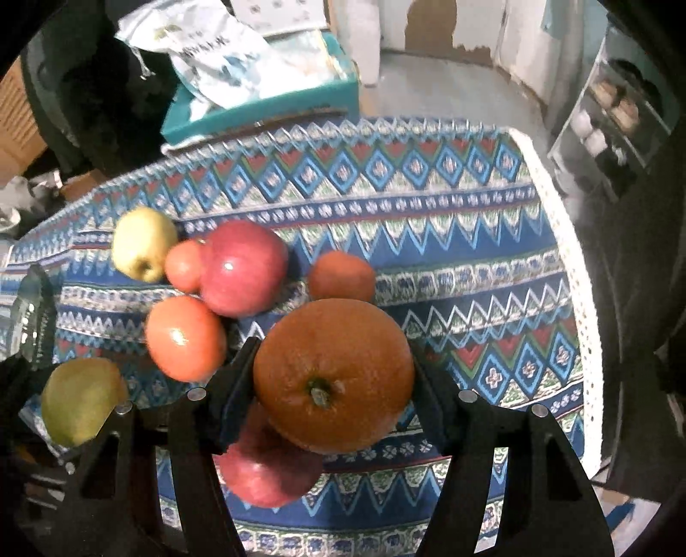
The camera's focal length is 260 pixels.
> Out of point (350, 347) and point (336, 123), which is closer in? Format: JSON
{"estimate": "point (350, 347)"}
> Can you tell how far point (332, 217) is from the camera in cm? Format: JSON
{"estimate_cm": 23.5}
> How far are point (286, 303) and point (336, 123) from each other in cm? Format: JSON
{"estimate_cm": 19.4}
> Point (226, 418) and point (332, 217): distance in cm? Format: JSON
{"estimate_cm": 19.7}
